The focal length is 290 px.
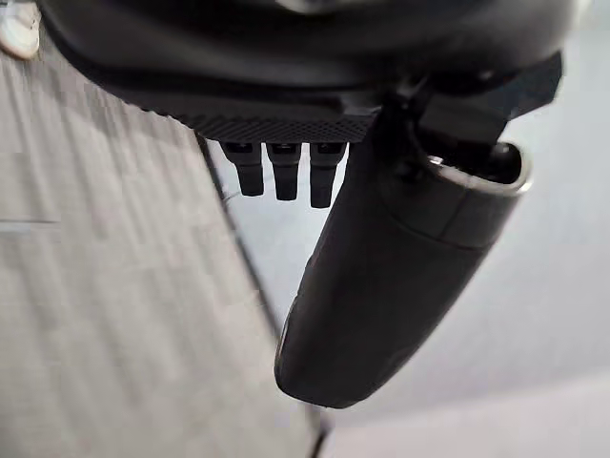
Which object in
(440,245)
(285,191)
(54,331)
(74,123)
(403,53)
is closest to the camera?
(403,53)

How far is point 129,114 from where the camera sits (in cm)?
106.8

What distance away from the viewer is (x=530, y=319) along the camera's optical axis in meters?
0.99

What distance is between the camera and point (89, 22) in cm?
3.6

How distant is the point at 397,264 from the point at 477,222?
0.02 metres

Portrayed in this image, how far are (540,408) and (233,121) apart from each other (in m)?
1.31

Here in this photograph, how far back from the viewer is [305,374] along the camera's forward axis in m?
0.10

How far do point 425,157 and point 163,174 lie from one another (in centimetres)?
128.6

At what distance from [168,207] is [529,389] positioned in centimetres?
146.9

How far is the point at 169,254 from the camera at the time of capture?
107.1 cm

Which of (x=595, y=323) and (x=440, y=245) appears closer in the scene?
(x=440, y=245)

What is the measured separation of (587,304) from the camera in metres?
0.93

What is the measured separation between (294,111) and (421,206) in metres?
0.03

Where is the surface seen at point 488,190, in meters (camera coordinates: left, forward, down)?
(-0.035, 0.057, -0.010)

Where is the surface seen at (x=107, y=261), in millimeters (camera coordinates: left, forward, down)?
(576, 826, 59)

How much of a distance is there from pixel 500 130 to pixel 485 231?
0.02 metres

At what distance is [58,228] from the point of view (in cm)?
72.1

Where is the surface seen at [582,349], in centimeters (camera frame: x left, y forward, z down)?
(-89.5, 93.5, 35.2)

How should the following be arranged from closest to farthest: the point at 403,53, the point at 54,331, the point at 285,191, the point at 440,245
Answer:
1. the point at 403,53
2. the point at 440,245
3. the point at 285,191
4. the point at 54,331

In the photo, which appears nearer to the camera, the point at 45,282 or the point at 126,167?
the point at 45,282

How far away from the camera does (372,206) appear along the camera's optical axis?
6.7 cm

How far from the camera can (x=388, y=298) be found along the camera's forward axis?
0.252 ft

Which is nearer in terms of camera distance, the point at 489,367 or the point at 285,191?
the point at 285,191
